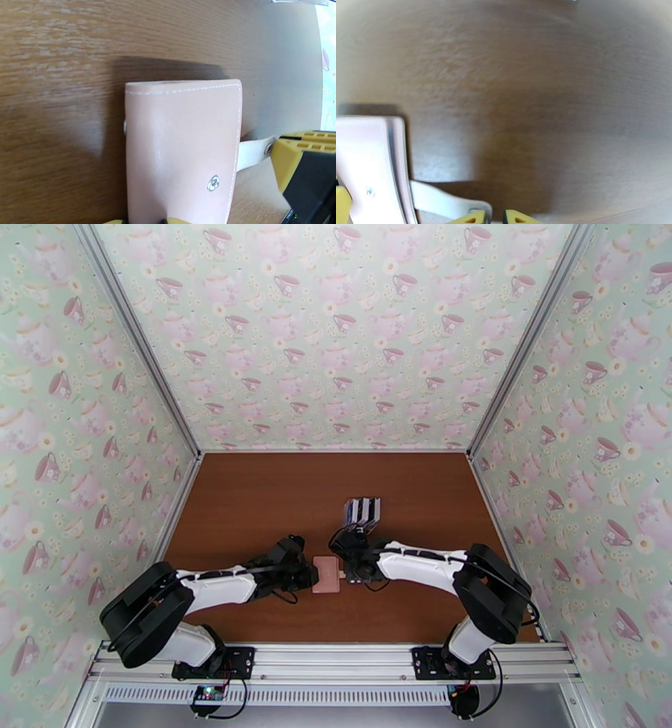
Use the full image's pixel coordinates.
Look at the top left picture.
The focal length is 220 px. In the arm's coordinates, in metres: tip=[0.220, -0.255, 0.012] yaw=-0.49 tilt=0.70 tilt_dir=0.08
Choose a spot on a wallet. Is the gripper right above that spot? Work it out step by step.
Wallet: at (183, 144)
Spot straight below the gripper: (152, 222)
Gap right in the image ≈ 0.008 m
Gap up in the image ≈ 0.037 m
Image right, in the arm's axes = (cos(yaw), sin(yaw)) = (cos(-0.49), sin(-0.49)) = (0.882, -0.471)
Image up, in the arm's axes = (-sin(yaw), cos(yaw)) = (0.471, 0.882)
Move = gap right · image right + gap up · image up = 0.008 · (0.882, -0.471) + 0.037 · (0.471, 0.882) = (0.024, 0.029) m
Target = tip + move = (0.220, -0.255) + (0.024, 0.029) = (0.244, -0.226) m
Distance to move = √(0.024² + 0.029²) = 0.038 m
Lined up (within 0.02 m)? 0.038 ≥ 0.02, so no
